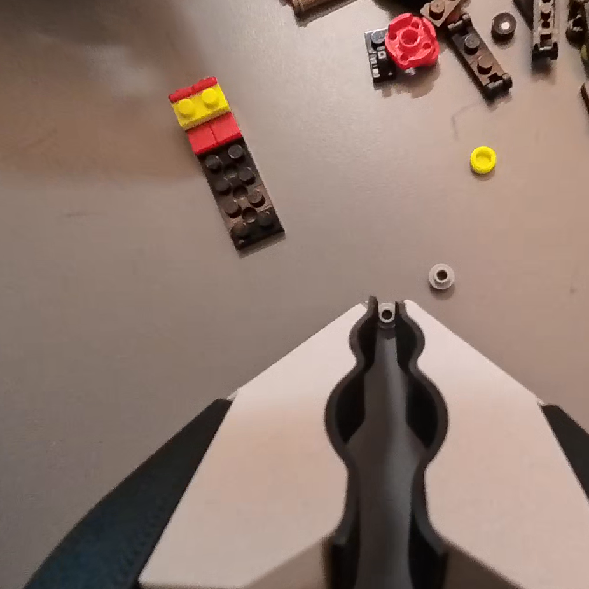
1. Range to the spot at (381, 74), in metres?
Approximately 0.17 m
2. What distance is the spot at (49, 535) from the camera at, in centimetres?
Approximately 17 cm
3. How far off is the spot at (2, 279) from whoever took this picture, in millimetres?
Approximately 187 mm
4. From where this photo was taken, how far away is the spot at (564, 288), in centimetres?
Approximately 15 cm
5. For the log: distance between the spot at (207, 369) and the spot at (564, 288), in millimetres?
Approximately 114 mm
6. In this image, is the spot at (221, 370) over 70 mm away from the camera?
Yes
